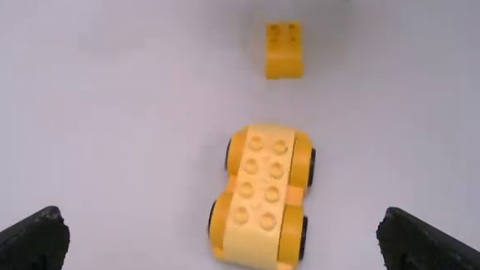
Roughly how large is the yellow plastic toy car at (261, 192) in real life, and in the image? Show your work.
Actual span ≈ 9.0 cm
Edge pixels: (252, 267), (271, 125)
Span in the image = sqrt((271 - 252)^2 + (267 - 125)^2) = 143 px
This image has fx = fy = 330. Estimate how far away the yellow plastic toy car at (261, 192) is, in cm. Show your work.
Distance = focal length * actual span / span in the image = 330 * 9.0 / 143 = 20.8 cm
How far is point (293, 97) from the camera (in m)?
0.278
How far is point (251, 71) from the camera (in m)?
0.301
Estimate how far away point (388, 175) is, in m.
0.229
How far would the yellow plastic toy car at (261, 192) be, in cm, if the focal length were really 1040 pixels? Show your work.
Distance = focal length * actual span / span in the image = 1040 * 9.0 / 143 = 65.5 cm
